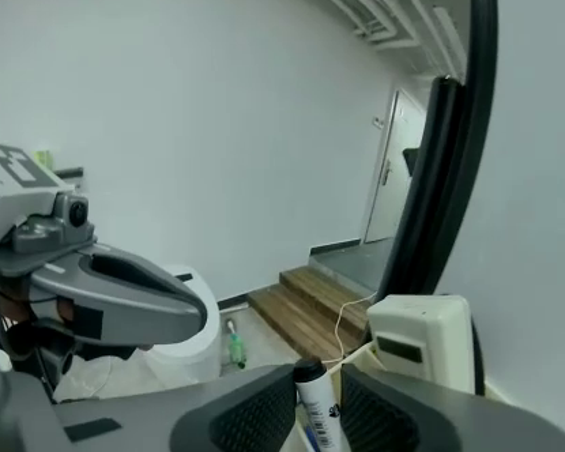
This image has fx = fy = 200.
Q: distance from camera to pixel (380, 104)?
[A] 1.1 m
[B] 2.0 m
A: B
Q: How far is pixel (289, 203) from me, looking through this camera?
[A] 1.1 m
[B] 1.7 m
A: B
Q: How far is it from pixel (277, 100) over to pixel (380, 104)?
[A] 0.6 m
[B] 1.3 m
A: B
Q: Between pixel (321, 286) and pixel (218, 119), which is nearer the lens?
[A] pixel (321, 286)
[B] pixel (218, 119)
A: B
Q: Say the depth of pixel (277, 138).
[A] 1.5 m
[B] 2.9 m
A: A
